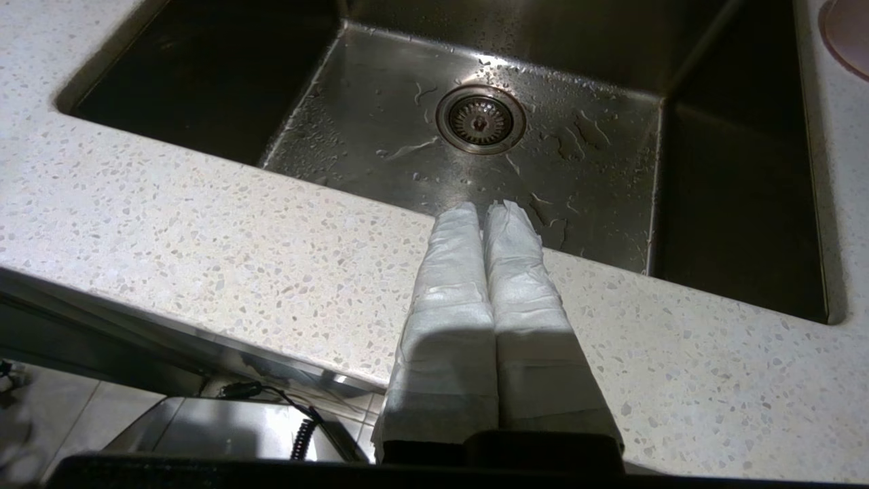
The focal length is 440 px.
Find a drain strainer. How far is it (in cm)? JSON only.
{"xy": [481, 117], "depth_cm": 58.6}
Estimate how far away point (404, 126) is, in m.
0.579
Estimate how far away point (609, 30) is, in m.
0.553
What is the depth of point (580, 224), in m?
0.512
